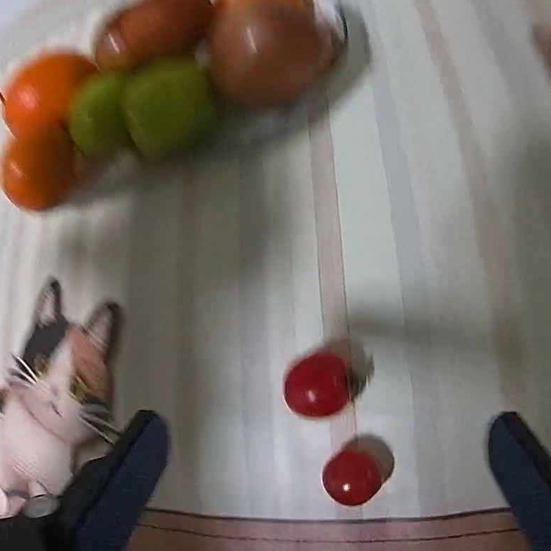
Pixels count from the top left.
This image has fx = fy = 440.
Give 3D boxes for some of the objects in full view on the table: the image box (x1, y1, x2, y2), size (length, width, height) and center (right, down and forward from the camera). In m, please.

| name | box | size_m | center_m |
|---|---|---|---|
| red cherry tomato | [322, 448, 383, 507] | [0.025, 0.023, 0.019] | [0.034, 0.090, 0.179] |

